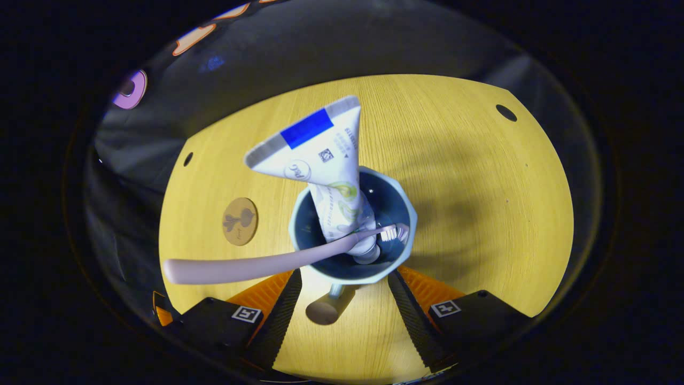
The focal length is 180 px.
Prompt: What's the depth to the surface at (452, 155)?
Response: The depth is 19.2 centimetres.

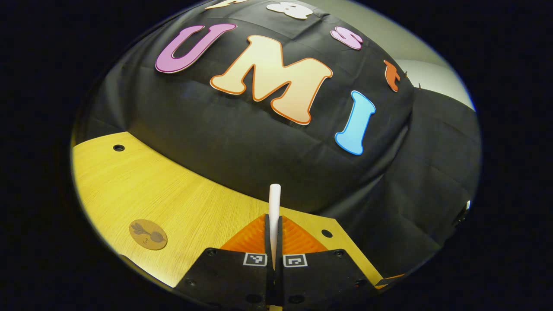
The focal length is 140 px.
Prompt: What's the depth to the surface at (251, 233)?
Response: The depth is 9.8 centimetres.

